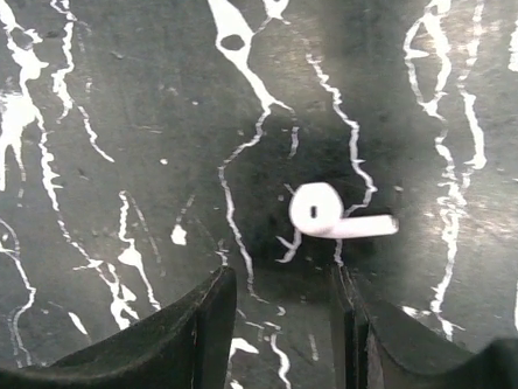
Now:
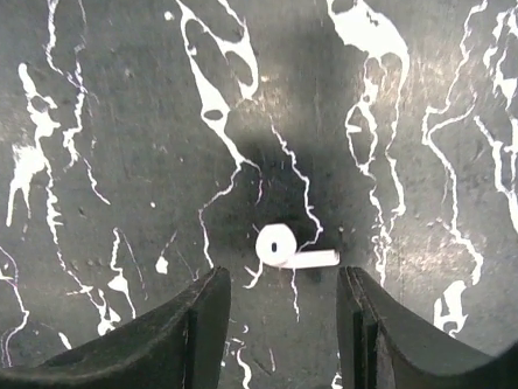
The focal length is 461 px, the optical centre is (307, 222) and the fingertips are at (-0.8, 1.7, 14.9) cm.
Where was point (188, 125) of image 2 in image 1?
[201, 57]
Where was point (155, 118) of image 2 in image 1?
[160, 50]
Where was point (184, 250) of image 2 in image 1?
[204, 217]
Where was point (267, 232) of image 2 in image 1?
[304, 193]
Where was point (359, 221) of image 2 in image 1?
[423, 177]
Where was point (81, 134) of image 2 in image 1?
[73, 75]
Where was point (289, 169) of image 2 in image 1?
[332, 112]
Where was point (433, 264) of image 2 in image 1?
out of view
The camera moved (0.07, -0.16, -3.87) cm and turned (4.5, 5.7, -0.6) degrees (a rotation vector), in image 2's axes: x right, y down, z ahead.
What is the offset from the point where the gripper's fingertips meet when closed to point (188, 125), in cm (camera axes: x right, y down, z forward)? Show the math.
In image 1: (201, 57)
Lens distortion: small
With the camera's turn undone = (201, 57) rotated by (-4.5, -5.7, 0.6) degrees = (156, 92)
Disparity in y = 92 - 125 = -33 px
Pixels from centre = 92 - 222 = -130 px
Depth = (focal length × move down - pixels from centre × move ahead) / disparity = (461 × (-0.16) - (-130) × (-3.87)) / (-33) = (-73.76 - 503.1) / (-33) = -576.86 / (-33) = 17.5 cm
Right of the camera = (x - centre x) × depth / focal length = (188 - 307) × 17.5 / 461 = -4.5 cm
Down from the camera = (y - centre y) × depth / focal length = (125 - 222) × 17.5 / 461 = -3.7 cm
Offset = (right, down, depth) - fingertips = (-4.5, -3.7, 17.5) - (-0.8, 1.7, 14.9) = (-3.7, -5.4, 2.6) cm
Between the fingers? no
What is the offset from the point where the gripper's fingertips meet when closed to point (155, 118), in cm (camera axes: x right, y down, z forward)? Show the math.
In image 1: (160, 50)
Lens distortion: small
With the camera's turn undone = (160, 50) rotated by (-4.5, -5.7, 0.6) degrees = (114, 83)
Disparity in x = 114 - 155 = -41 px
Pixels from centre = 114 - 307 = -193 px
Depth = (focal length × move right - pixels from centre × move ahead) / disparity = (461 × 0.07 - (-193) × (-3.87)) / (-41) = (32.27 - 746.91) / (-41) = -714.64 / (-41) = 17.4 cm
Right of the camera = (x - centre x) × depth / focal length = (155 - 307) × 17.4 / 461 = -5.7 cm
Down from the camera = (y - centre y) × depth / focal length = (118 - 222) × 17.4 / 461 = -3.9 cm
Offset = (right, down, depth) - fingertips = (-5.7, -3.9, 17.4) - (-0.8, 1.7, 14.9) = (-4.9, -5.6, 2.5) cm
Between the fingers? no
